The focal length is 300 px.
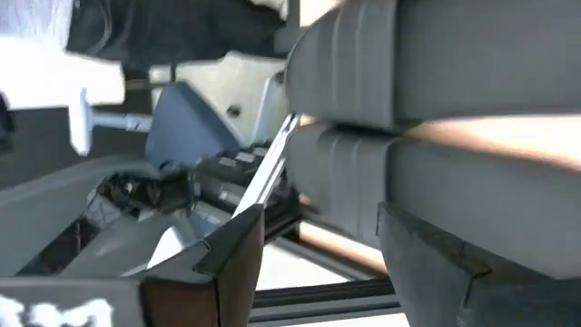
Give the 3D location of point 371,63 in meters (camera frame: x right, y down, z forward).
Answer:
(0.056, -0.071, 0.203)

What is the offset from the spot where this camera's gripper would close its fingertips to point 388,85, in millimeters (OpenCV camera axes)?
(57, -74, 94)

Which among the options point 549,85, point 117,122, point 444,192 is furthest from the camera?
point 117,122

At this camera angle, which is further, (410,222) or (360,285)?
(360,285)

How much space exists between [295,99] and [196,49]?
0.380 m

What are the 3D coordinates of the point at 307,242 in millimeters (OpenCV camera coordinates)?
(20, 98, 369)

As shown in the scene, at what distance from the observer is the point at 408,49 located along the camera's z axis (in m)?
0.226

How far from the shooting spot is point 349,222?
272 millimetres

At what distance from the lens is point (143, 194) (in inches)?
17.57

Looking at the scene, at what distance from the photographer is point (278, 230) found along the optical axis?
33.9 centimetres

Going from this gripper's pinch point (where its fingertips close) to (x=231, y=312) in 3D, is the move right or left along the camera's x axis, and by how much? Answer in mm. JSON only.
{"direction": "left", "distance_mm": 25}

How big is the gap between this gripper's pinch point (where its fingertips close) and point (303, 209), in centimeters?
25.1

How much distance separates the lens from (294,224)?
357 millimetres

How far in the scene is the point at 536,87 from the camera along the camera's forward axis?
18.7 cm

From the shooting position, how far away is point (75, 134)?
104.0 centimetres

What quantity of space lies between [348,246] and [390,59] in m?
0.215

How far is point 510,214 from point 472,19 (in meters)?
0.142

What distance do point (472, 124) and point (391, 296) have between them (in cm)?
14.9

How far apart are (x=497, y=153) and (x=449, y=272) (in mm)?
204

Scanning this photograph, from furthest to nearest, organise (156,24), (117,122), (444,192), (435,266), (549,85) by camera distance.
(117,122)
(156,24)
(444,192)
(549,85)
(435,266)

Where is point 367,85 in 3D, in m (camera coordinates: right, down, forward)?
(0.055, -0.057, 0.212)

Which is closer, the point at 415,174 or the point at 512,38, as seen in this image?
the point at 512,38

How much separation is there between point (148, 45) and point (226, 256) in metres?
0.595

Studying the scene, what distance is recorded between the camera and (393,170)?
0.816ft

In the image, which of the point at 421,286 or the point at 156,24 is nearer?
the point at 421,286

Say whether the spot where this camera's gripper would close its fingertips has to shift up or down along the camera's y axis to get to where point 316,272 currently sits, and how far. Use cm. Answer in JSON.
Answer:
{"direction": "down", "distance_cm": 11.9}

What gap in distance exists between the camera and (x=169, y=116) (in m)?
1.147
